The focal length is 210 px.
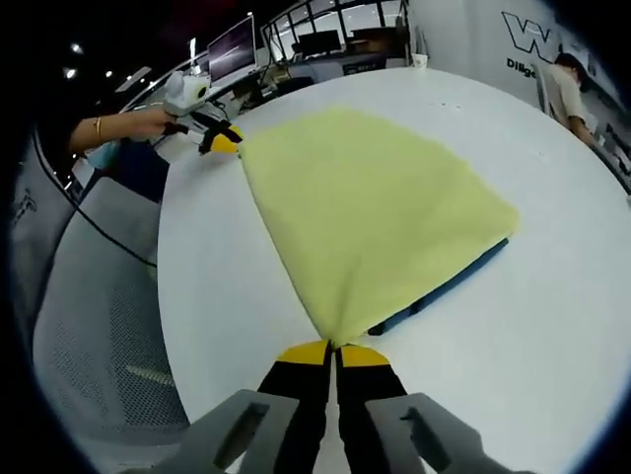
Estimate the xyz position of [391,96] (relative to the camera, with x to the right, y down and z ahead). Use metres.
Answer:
(0.151, -0.341, 0.375)

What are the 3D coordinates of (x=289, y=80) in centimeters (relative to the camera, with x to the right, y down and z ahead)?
(-46.0, -203.7, 197.3)

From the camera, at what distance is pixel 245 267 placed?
0.580 feet

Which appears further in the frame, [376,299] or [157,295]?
[157,295]

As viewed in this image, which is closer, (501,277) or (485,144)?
(501,277)

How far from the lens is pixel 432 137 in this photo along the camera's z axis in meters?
0.243

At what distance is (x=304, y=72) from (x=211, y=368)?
2823mm

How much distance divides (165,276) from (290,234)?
0.567 feet

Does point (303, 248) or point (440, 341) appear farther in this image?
point (303, 248)

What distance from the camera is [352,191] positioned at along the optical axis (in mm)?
190

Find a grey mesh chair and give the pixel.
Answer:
(98, 295)

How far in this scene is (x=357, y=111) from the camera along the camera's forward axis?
33.1cm

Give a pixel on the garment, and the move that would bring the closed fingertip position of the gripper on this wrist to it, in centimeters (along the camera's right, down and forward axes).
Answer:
(376,207), offset (3.1, -8.6, 4.3)

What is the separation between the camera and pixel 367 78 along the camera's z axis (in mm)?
532

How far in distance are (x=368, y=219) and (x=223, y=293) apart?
0.459 ft

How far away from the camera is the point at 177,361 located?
133mm

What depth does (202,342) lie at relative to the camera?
0.141m

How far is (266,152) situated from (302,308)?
24.9 centimetres

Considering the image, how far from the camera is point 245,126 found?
1.377 feet
